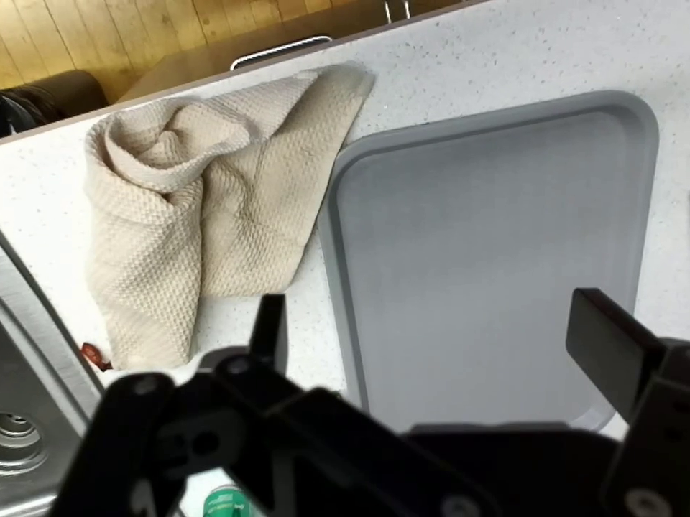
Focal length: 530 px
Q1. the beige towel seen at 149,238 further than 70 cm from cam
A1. no

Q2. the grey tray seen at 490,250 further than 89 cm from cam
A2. no

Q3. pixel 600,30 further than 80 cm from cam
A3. no

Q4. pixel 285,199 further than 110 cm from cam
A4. no

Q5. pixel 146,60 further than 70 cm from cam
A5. yes

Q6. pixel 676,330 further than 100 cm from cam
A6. no

